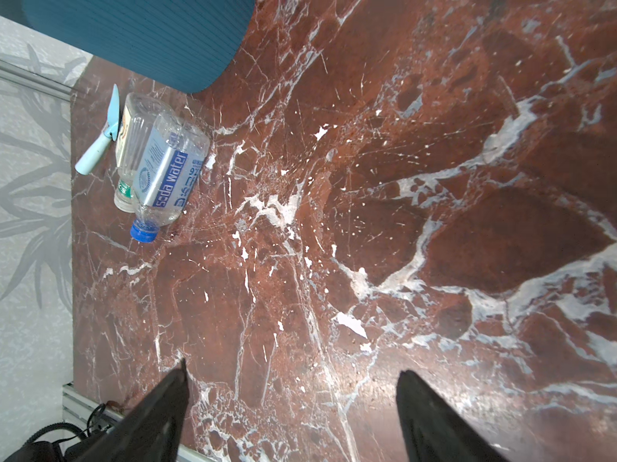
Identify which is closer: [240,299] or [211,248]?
[240,299]

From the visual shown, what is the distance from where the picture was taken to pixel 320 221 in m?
0.235

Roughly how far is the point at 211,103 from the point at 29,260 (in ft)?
2.115

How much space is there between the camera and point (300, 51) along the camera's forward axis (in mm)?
253

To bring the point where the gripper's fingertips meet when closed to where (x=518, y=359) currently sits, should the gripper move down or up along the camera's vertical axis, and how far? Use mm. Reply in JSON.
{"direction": "down", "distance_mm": 20}

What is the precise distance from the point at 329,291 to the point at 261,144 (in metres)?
0.159

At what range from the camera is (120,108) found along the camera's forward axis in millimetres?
470

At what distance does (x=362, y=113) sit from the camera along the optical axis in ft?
0.716

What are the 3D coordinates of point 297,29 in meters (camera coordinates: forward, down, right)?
(0.256, -0.185, -0.011)

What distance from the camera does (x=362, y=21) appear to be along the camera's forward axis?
22.1 centimetres

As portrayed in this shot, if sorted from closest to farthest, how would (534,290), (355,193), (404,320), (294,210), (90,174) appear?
(534,290) → (404,320) → (355,193) → (294,210) → (90,174)

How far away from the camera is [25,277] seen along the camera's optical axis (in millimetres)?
567

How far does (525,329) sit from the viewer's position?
161mm

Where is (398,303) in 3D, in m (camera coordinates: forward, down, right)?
(0.198, 0.051, 0.065)

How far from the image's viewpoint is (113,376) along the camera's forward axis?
445 mm

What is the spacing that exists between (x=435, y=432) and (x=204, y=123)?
359mm

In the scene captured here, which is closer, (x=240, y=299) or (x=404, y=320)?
(x=404, y=320)

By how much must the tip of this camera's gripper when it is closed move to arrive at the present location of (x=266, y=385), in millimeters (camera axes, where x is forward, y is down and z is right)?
(166, 95, -35)

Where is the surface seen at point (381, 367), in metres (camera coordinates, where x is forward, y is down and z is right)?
(0.202, 0.098, 0.055)

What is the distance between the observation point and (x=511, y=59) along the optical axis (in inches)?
6.69

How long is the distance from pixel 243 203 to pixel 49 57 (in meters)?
0.734

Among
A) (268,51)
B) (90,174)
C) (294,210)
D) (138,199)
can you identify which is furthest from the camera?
(90,174)

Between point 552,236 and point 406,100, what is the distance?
0.122 m

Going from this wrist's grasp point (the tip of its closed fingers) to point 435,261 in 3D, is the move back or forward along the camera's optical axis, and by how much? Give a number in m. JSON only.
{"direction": "forward", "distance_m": 0.093}

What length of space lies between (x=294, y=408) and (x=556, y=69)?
0.975 ft

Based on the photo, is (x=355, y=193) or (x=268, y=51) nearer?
(x=355, y=193)

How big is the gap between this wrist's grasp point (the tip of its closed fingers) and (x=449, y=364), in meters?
0.137
